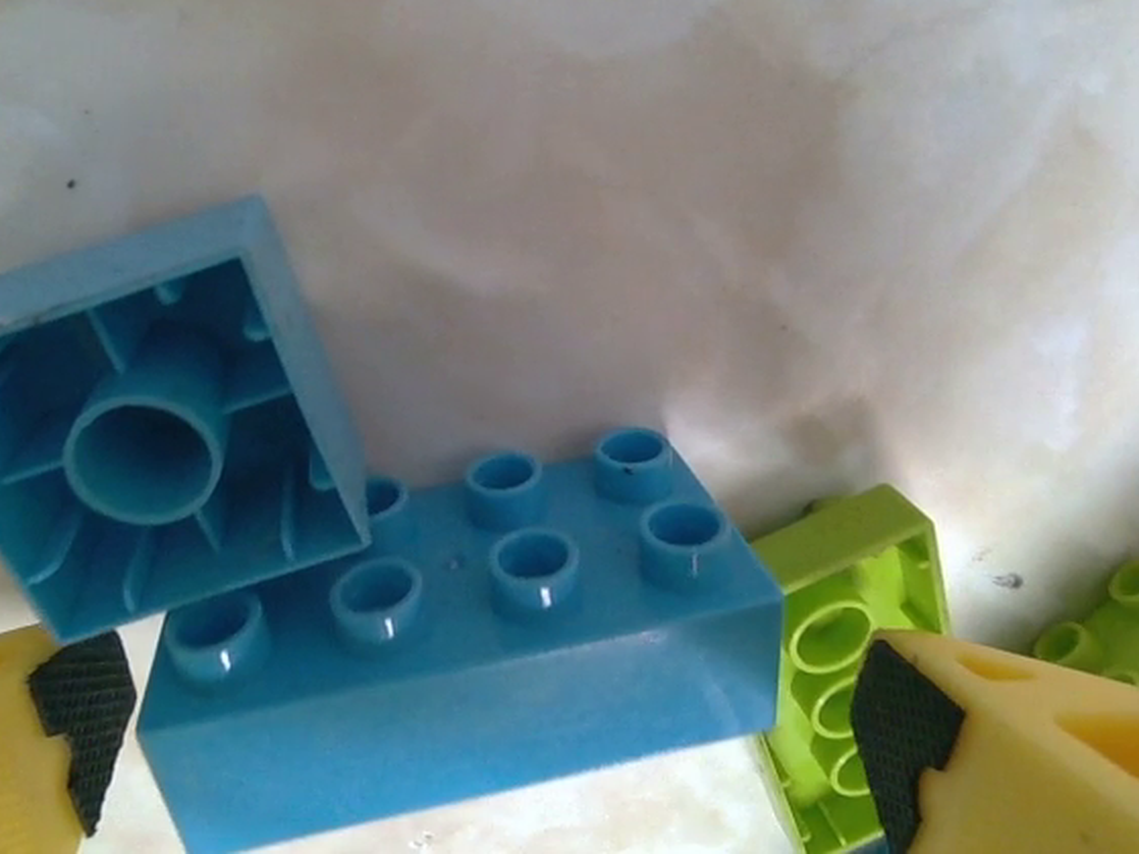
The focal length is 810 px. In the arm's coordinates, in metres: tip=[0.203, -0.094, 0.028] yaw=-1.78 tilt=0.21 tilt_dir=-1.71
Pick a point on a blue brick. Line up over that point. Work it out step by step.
Blue brick: pixel (109, 482)
Going straight down, the gripper lands at: (488, 664)
Error right in the picture ≈ -0.035 m
Error up in the picture ≈ 0.031 m
Picture right, in the arm's axes = (cos(yaw), sin(yaw)) = (cos(-1.78), sin(-1.78)) = (-0.208, -0.978)
Picture up, in the arm's axes = (-sin(yaw), cos(yaw)) = (0.978, -0.208)
Move = error right × picture right + error up × picture up = -0.035 × (-0.208, -0.978) + 0.031 × (0.978, -0.208) = (0.038, 0.028) m
Target = tip + move = (0.203, -0.094) + (0.038, 0.028) = (0.241, -0.066) m
Distance to move = √(0.038² + 0.028²) = 0.047 m
Lined up before moving (within 0.02 m)? 0.047 ≥ 0.02, so no
